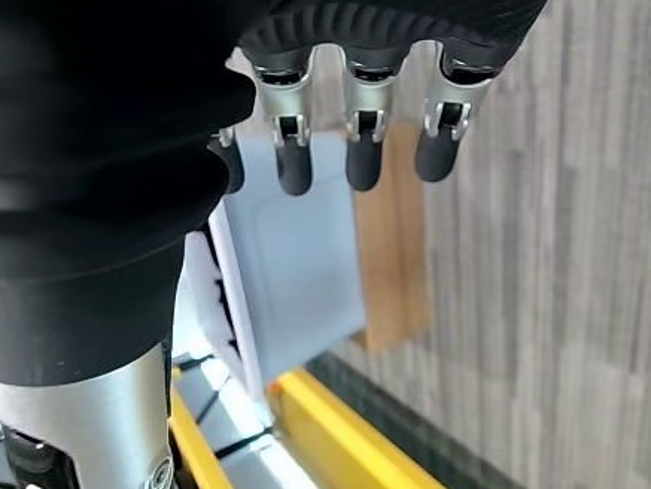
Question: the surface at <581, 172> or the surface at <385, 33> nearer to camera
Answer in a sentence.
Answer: The surface at <385, 33> is closest.

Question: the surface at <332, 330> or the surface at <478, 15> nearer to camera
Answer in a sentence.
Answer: The surface at <478, 15> is closest.

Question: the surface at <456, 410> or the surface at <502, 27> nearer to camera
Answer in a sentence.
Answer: The surface at <502, 27> is closest.

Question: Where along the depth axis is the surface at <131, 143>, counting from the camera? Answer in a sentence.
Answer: I'd say 55 millimetres.

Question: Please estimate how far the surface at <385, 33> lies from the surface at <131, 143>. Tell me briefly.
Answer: Somewhere around 55 millimetres.

